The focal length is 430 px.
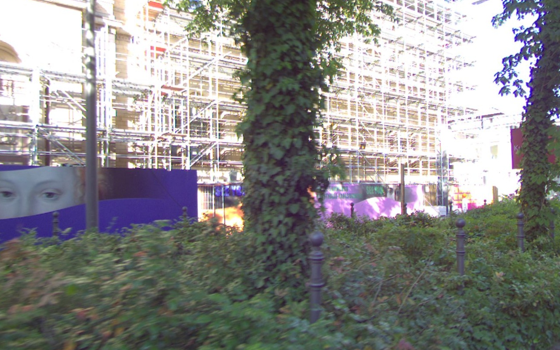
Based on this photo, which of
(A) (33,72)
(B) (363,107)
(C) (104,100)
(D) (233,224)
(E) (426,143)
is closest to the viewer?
(D) (233,224)

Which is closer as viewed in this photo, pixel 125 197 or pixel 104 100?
pixel 125 197

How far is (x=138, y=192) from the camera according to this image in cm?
877

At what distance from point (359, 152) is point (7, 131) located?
61.7 ft

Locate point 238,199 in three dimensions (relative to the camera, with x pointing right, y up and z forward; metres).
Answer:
(-0.38, -0.22, 3.84)

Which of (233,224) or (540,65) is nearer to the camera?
(233,224)

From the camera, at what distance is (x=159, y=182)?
9063mm

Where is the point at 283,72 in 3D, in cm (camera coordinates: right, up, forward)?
(3, 87, 378)

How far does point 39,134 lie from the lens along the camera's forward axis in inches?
605

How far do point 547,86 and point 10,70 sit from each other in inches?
670

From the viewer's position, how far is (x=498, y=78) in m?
7.64

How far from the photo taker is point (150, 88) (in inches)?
733

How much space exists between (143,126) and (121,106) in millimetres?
1410

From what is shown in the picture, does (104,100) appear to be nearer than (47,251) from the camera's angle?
No

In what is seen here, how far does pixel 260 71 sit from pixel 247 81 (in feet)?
0.48

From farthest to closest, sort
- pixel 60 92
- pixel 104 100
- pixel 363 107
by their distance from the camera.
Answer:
pixel 363 107, pixel 104 100, pixel 60 92

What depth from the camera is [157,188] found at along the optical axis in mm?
9022

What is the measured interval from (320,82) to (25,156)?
17.4 meters

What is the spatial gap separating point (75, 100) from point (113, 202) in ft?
37.3

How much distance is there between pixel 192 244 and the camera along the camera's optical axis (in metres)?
7.31

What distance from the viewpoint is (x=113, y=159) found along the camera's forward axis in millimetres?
19819

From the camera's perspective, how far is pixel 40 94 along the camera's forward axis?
1540 cm

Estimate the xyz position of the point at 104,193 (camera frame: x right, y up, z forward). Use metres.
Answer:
(-3.48, -0.35, 8.38)
